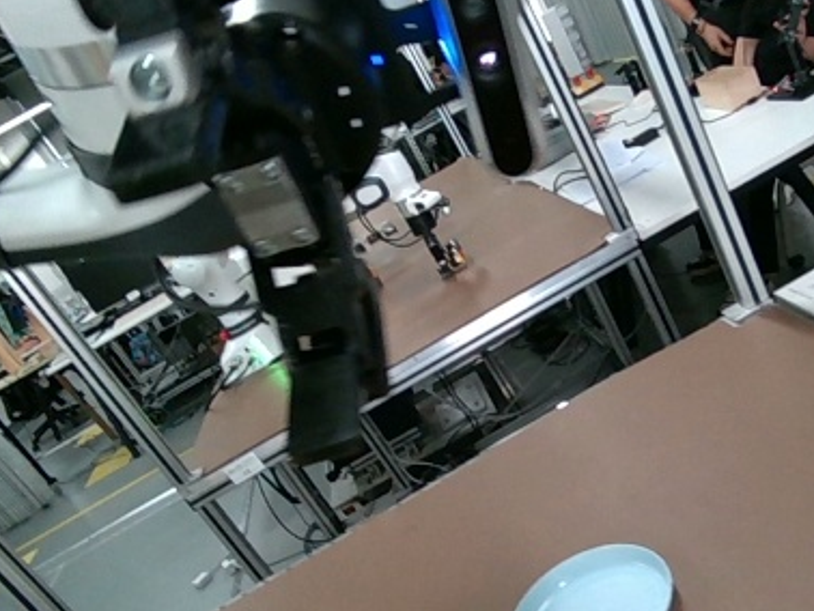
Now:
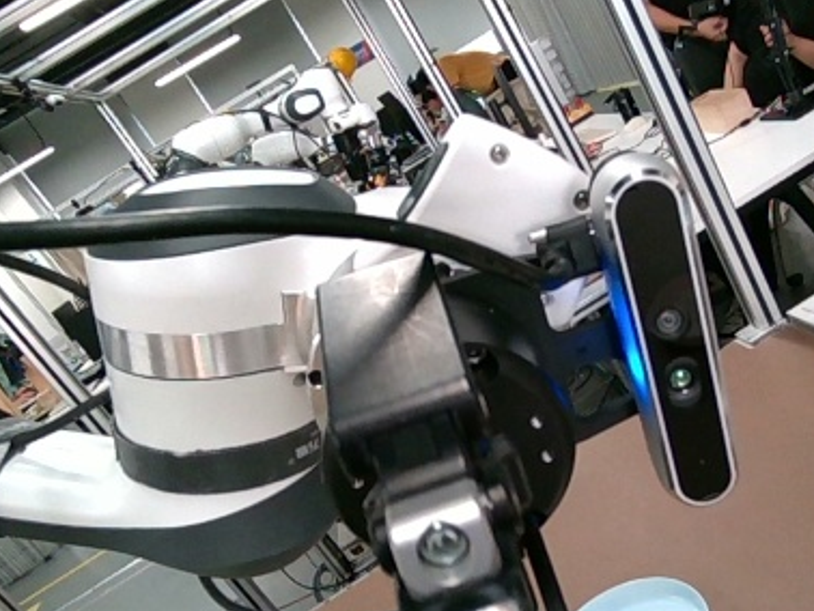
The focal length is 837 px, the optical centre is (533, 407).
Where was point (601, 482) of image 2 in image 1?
[580, 450]
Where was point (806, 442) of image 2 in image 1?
[780, 420]
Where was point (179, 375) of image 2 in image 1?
moved
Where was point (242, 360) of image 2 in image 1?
moved
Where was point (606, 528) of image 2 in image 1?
[581, 495]
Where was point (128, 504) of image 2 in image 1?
moved
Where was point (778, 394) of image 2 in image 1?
[758, 373]
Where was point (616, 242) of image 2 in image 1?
moved
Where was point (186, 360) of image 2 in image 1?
moved
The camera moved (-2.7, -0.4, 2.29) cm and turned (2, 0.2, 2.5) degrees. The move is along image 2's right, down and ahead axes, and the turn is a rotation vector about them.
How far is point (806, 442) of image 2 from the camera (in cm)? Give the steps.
Match in image 1: (780, 420)
Lens distortion: small
Corrected for the turn = (780, 420) rotated by (-2, -0.2, -2.5) degrees = (778, 438)
Shift in x = 778 - 806 = -28 px
Pixels from centre = 778 - 533 = 245 px
Depth = (focal length · move right - pixels from centre · move ahead) / shift = (837 · (-2.7) - 245 · 2.29) / (-28) = (-2259.9 - 561.05) / (-28) = -2820.95 / (-28) = 100.7 cm
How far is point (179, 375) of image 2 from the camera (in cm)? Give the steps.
Match in image 1: it moved, so can't triangulate
Depth by eye ≈ 35.0 cm
